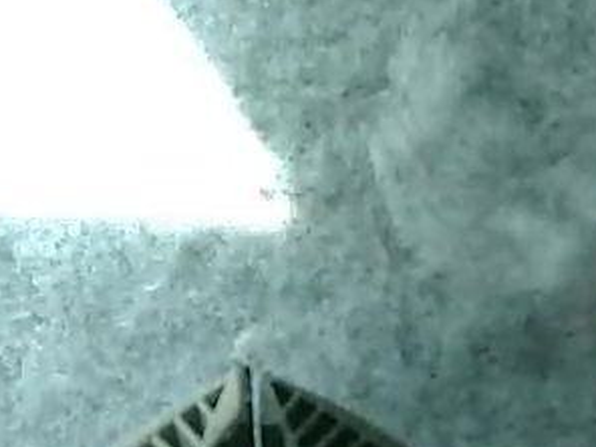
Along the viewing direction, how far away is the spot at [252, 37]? 164 mm.
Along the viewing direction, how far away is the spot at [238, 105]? 163 mm.
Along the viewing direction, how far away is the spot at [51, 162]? 174 mm.
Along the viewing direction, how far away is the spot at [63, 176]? 173 mm.
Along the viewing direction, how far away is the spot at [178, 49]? 169 mm.
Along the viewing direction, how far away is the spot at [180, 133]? 166 mm.
